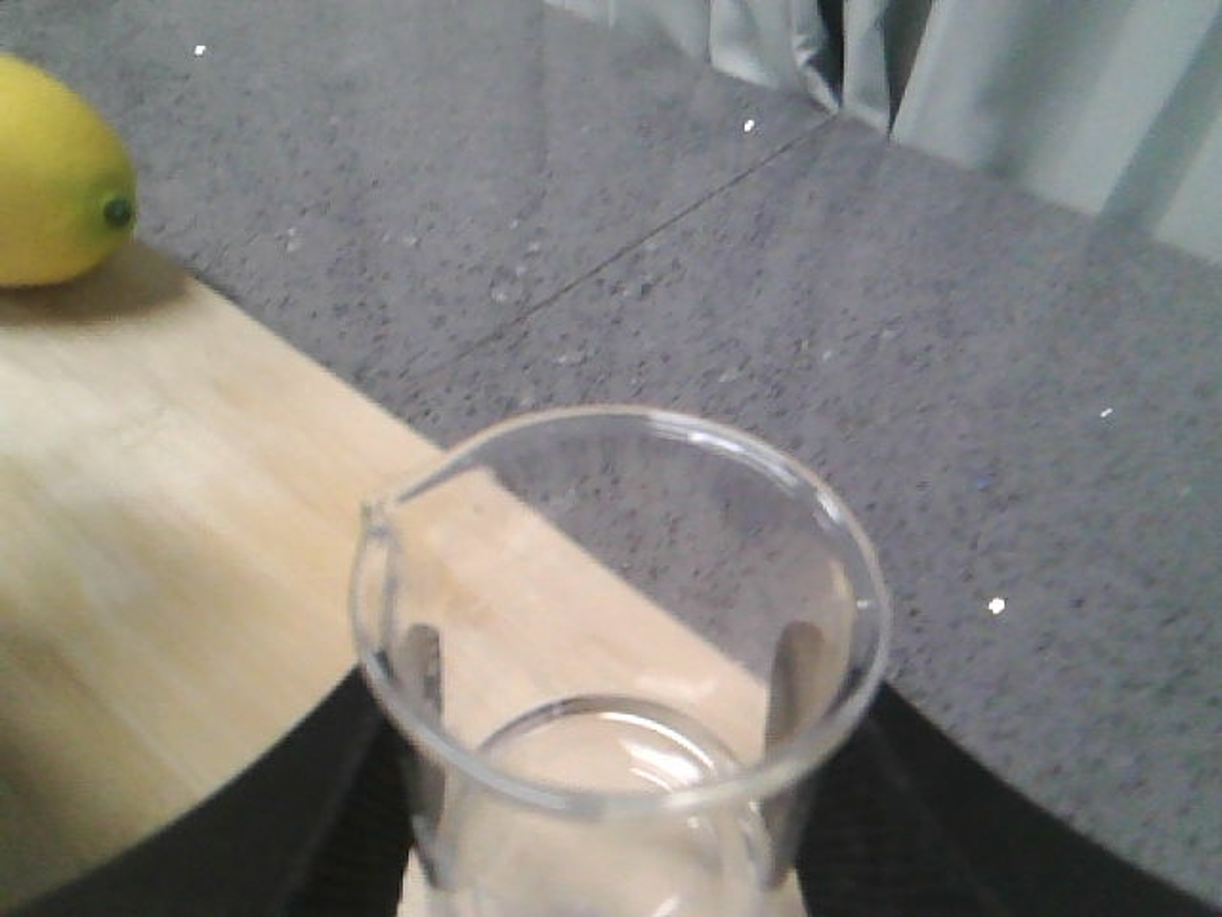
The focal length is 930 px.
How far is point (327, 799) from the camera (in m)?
0.08
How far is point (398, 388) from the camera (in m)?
0.29
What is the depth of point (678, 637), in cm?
11.4
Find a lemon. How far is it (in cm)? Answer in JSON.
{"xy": [65, 167], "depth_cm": 23.7}
